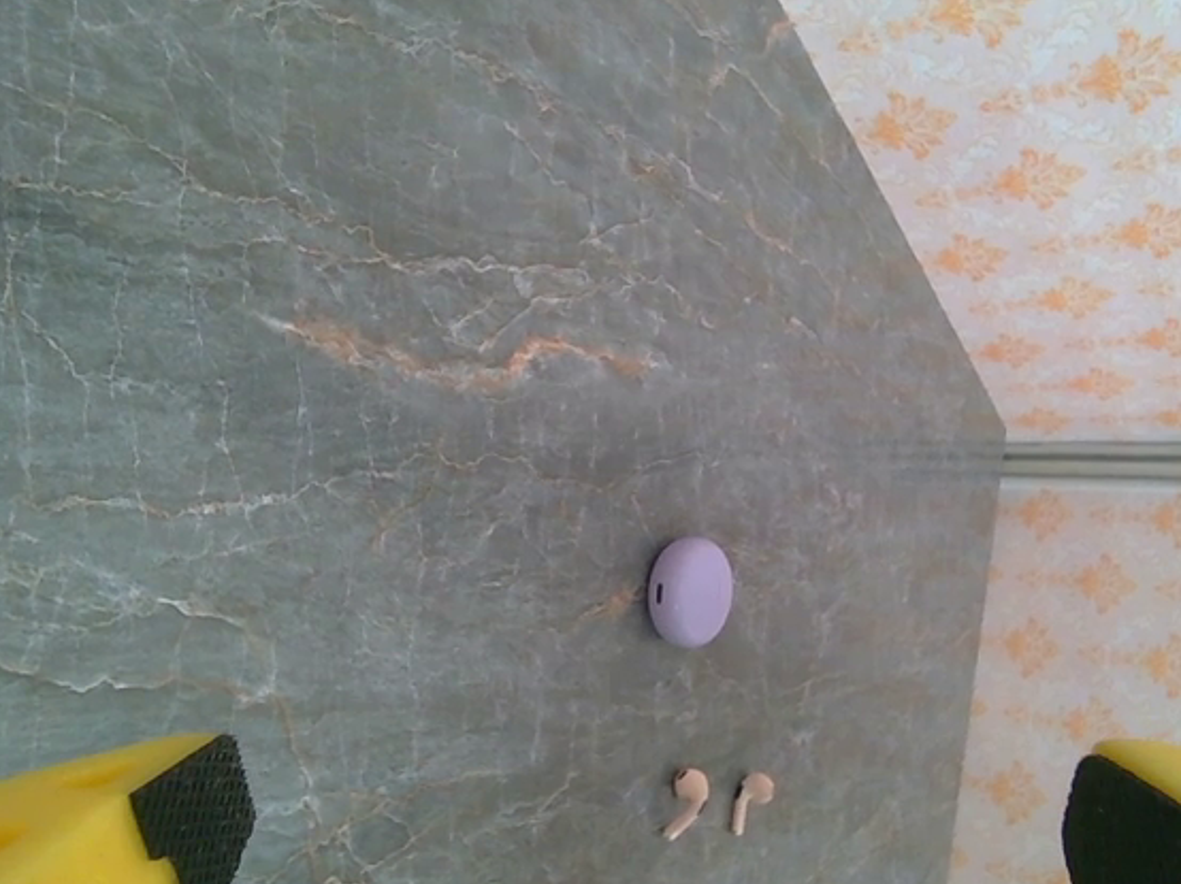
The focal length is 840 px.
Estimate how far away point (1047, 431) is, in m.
0.86
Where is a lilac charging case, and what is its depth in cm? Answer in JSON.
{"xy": [691, 571], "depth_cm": 36.6}
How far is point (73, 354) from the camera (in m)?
0.19
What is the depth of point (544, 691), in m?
0.32
